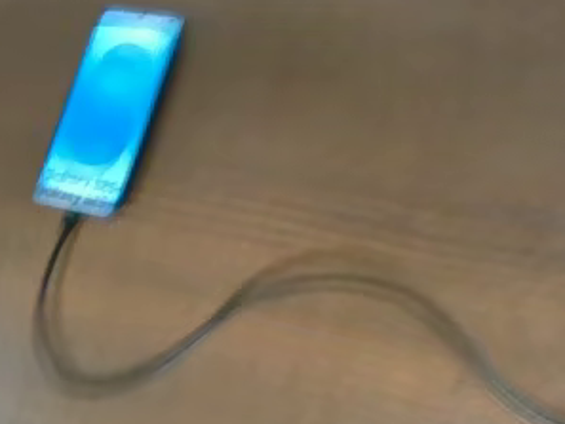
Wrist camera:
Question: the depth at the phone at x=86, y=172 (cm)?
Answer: Close to 48.2 cm.

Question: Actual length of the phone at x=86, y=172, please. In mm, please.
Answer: Estimated 174 mm.

